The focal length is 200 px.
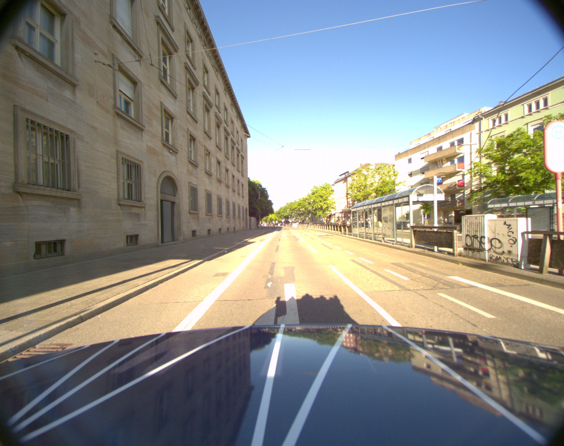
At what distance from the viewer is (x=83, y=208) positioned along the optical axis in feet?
24.2

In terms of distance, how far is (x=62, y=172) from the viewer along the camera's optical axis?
22.3 ft

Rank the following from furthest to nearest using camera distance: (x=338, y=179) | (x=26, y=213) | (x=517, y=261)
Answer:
(x=338, y=179) > (x=26, y=213) > (x=517, y=261)

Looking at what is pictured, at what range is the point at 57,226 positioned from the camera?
6510mm

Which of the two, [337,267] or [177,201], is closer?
[337,267]

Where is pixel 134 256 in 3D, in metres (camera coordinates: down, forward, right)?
(1.46, 9.24, -6.92)

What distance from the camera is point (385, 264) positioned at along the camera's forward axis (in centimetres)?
717

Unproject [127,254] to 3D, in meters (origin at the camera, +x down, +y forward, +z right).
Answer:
(1.36, 9.32, -7.33)

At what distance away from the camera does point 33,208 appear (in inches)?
233

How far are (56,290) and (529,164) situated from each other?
33318mm

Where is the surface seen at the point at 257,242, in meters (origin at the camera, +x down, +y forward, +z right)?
(1.49, 16.84, -2.21)

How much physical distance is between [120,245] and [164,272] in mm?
4152

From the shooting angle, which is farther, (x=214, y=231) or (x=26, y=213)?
(x=214, y=231)

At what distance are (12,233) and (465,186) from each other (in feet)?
142

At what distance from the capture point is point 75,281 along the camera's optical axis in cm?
554

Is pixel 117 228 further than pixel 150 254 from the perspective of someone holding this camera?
No

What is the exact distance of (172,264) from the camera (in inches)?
312

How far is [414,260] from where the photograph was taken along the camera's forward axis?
25.9ft

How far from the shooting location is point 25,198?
568cm

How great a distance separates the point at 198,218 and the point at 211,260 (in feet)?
30.0

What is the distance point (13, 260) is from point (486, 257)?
13587 millimetres

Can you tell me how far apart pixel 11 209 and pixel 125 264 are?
10.7 ft

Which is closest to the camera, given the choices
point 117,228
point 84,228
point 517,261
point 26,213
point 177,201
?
point 517,261
